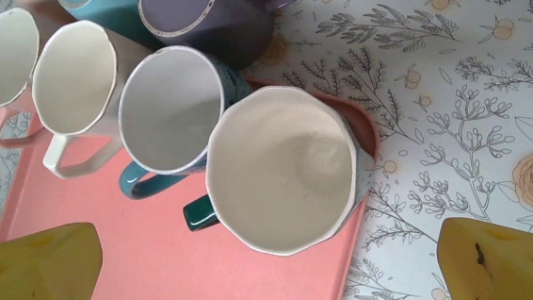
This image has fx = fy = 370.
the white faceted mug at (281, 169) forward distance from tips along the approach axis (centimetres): 13
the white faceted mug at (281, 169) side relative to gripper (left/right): right
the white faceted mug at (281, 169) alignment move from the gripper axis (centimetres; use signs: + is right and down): 1, 7
